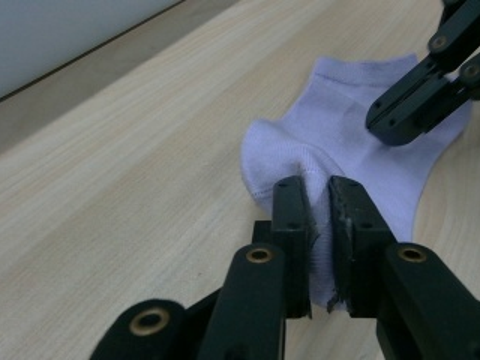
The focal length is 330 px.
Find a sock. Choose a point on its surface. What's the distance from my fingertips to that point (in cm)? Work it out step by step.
Where the fingertips would meet: at (317, 201), depth ≈ 11.4 cm
Sock: at (347, 141), depth ≈ 17.7 cm
Ahead = object depth − fingertip depth = 17.7 − 11.4 = 6.3 cm
Right of the fingertips ≈ 2.2 cm
Down from the fingertips ≈ -2.8 cm
Total distance = √(ahead² + right² + down²) = √(6.3² + 2.2² + (-2.8)²) = 7.2 cm
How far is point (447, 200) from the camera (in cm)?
17.4
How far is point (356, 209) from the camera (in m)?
0.09
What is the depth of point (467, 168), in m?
0.19
